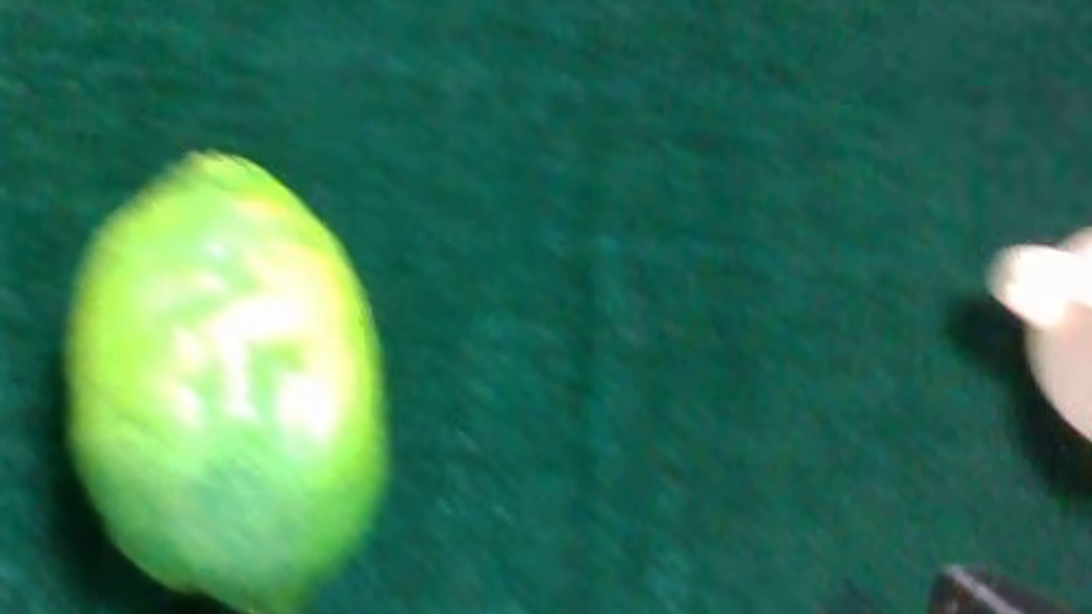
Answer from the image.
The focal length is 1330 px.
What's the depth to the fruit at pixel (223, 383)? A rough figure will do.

About 23 cm from the camera.

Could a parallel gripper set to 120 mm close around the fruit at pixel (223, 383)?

yes

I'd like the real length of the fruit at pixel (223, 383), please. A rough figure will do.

Around 8 cm, longest side.

